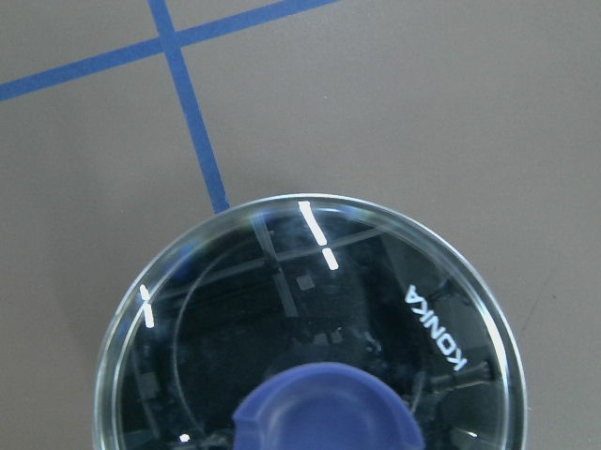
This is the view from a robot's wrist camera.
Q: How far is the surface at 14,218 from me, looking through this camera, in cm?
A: ~26.4 cm.
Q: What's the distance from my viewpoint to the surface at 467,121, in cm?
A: ~27.5 cm.
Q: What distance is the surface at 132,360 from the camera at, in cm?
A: ~23.6 cm.
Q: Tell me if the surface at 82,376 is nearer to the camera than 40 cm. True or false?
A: True.
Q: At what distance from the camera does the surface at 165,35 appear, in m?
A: ~0.269 m.
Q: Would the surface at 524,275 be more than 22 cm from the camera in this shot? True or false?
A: True.
